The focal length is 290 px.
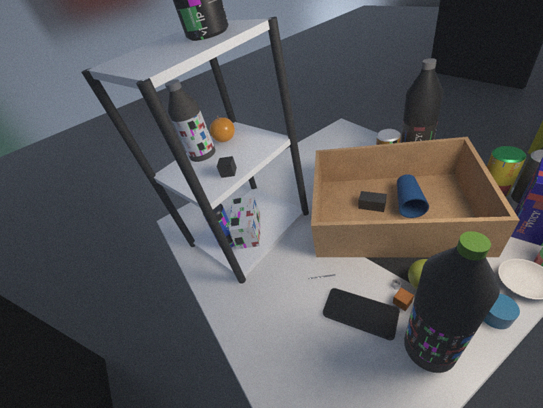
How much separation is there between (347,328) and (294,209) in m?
0.365

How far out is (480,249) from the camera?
322 mm

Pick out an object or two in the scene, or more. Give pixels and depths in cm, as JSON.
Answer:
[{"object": "cube", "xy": [227, 166], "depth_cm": 59.6}, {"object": "box", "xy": [245, 222], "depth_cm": 74.0}, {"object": "bottle", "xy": [189, 123], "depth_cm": 61.9}, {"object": "cup", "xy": [408, 193], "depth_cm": 73.2}]

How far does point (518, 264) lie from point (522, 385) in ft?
2.592

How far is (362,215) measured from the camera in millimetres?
798

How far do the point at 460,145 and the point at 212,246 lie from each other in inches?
28.72

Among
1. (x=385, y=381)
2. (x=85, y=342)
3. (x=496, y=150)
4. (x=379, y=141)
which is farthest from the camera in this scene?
(x=85, y=342)

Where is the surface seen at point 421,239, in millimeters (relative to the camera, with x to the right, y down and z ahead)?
(327, 76, 630)

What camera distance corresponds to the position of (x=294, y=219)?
821mm

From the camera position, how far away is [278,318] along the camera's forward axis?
63.6 cm

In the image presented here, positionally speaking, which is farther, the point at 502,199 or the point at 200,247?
the point at 200,247

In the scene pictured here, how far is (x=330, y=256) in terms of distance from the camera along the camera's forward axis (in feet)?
2.369

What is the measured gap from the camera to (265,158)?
0.638m

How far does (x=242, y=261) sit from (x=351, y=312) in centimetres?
29.5

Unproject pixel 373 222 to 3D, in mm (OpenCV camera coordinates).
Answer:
(220, 40, 622)

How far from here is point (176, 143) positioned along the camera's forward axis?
1.478ft

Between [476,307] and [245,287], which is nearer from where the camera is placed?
[476,307]

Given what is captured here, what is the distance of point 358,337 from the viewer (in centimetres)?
57.5
